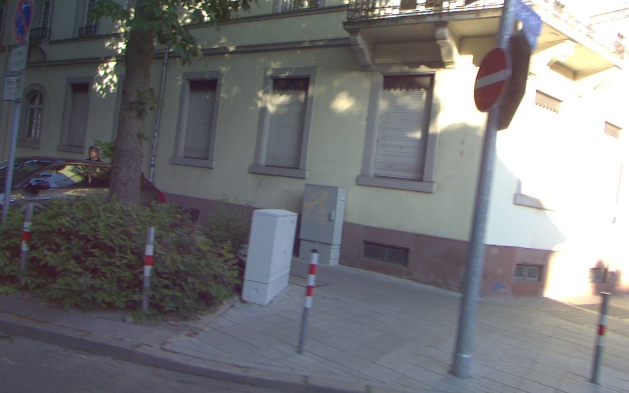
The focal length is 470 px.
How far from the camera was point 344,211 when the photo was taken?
9.20m

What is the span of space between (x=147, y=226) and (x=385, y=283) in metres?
4.15

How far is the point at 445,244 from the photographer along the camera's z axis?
803cm

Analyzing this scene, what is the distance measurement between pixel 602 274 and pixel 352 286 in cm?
655

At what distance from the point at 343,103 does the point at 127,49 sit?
445 centimetres

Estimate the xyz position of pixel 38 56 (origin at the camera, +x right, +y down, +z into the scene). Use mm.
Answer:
(-9193, -4503, 16143)

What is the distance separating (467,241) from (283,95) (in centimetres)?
505

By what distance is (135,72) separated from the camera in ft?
19.8

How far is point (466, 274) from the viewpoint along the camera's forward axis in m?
7.80

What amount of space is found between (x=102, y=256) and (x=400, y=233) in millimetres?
5107

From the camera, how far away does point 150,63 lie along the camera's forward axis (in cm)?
616

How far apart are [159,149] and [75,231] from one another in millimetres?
7578

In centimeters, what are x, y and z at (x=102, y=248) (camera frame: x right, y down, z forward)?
(-228, 54, 517)

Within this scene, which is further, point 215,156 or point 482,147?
point 215,156

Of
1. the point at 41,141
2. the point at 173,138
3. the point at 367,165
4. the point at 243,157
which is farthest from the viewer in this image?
the point at 41,141

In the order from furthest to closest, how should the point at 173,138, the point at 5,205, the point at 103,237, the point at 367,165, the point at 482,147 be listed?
the point at 173,138, the point at 367,165, the point at 482,147, the point at 5,205, the point at 103,237

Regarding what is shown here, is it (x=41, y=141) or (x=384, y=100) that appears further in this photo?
(x=41, y=141)

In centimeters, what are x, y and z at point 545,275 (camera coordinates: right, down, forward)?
(444, 147, 890)

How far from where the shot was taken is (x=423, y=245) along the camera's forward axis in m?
8.26

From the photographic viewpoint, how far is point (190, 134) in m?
12.0

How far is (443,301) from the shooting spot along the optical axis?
7.24 m

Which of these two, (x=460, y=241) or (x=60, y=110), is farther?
(x=60, y=110)

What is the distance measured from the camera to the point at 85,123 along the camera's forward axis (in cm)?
1432
